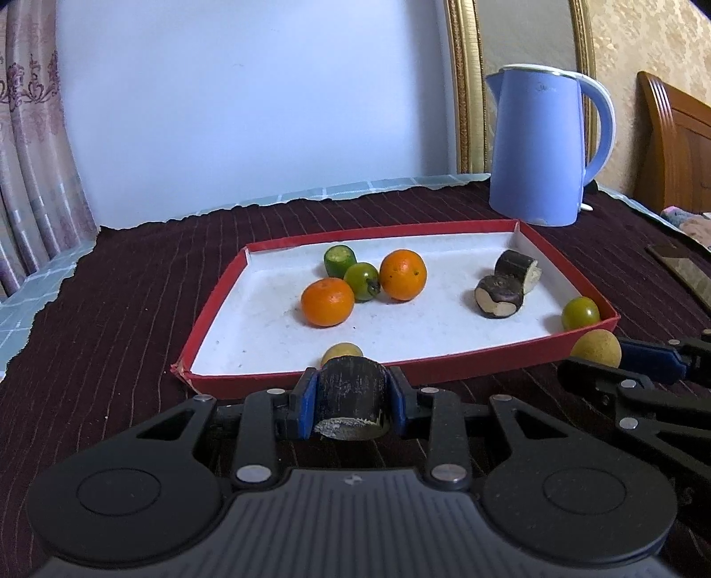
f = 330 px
> Would choosing the blue electric kettle be an error if the request was for whichever of the blue electric kettle and the orange fruit at pixel <327, 299> is further right in the image?
No
> Which way should the blue electric kettle slide to reach the farther side edge of the photo, left or right?
Left
> Turn this picture through a half turn: is the yellowish fruit at pixel <598, 346> then on the left or right of it?
Left
> Gust hitting the dark striped cloth at pixel <89, 374> on its outward-facing side: would it move right or left in the photo?
Right
> Sliding the yellowish fruit at pixel <598, 346> away from the orange fruit at pixel <327, 299>? Push it right or left, as the camera sees it?
Right
